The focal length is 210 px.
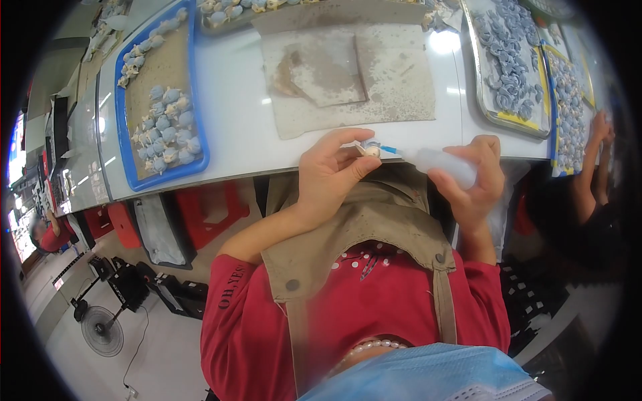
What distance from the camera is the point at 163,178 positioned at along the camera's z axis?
28.1 centimetres

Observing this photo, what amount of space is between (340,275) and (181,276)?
1954 mm

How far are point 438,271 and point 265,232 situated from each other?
0.232 m

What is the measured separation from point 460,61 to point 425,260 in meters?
0.305

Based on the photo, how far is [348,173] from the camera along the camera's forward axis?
219 millimetres

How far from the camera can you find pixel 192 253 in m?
0.712

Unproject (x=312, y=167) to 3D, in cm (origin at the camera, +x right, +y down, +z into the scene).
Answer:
(-1.0, -3.5, 21.4)

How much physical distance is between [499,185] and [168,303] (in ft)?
8.763

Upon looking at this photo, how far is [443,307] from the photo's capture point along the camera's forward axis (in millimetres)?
167

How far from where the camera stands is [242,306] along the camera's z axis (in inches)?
7.39

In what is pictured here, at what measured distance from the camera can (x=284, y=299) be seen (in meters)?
0.180

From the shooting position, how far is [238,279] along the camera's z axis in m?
0.243

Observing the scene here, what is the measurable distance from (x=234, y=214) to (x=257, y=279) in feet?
2.774

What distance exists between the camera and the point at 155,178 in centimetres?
28.1

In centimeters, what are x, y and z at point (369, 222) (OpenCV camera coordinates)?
(4.8, 2.2, 20.5)

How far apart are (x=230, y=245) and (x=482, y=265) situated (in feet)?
1.371

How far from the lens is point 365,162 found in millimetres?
214

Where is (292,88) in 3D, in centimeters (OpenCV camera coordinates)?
(-3.9, -15.0, 24.5)
